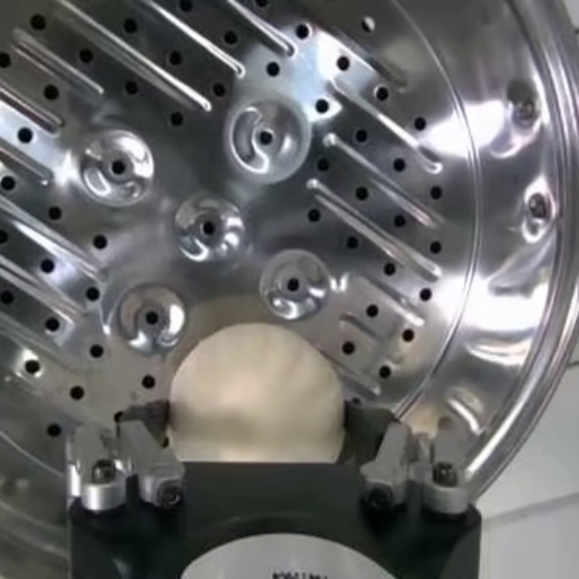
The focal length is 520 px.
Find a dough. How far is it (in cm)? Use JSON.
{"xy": [255, 389], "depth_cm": 22.0}
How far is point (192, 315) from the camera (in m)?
0.254
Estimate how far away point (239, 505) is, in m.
0.140
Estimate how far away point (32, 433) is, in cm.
25.1
